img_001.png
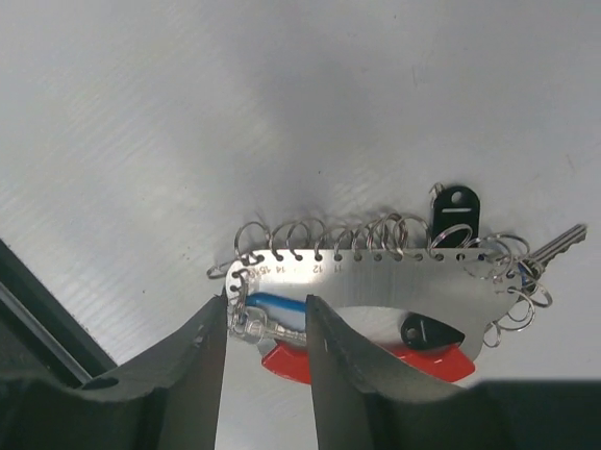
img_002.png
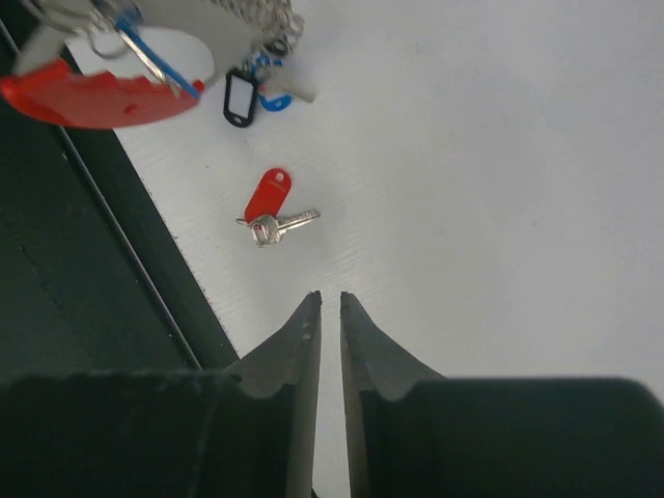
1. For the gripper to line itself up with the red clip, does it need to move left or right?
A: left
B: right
A
